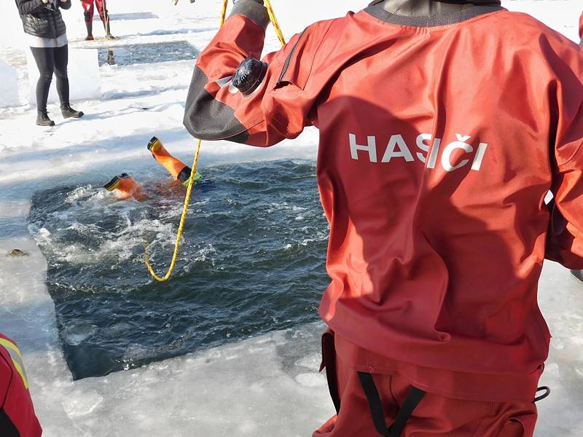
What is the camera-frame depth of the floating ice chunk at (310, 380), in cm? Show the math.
Edges: (295, 380), (325, 378)
Actual span across the line of sight ≈ 13.8 cm
Apparent span = √((325 - 295)² + (380 - 378)²) = 30 px
Focal length ≈ 670 px
Depth = focal length × actual span / apparent span = 670 × 13.8 / 30 = 308.2 cm
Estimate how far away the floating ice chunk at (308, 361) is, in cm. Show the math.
Edges: (295, 362), (321, 362)
Actual span across the line of sight ≈ 12.1 cm
Apparent span = 321 - 295 = 26 px
Depth = focal length × actual span / apparent span = 670 × 12.1 / 26 = 311.8 cm
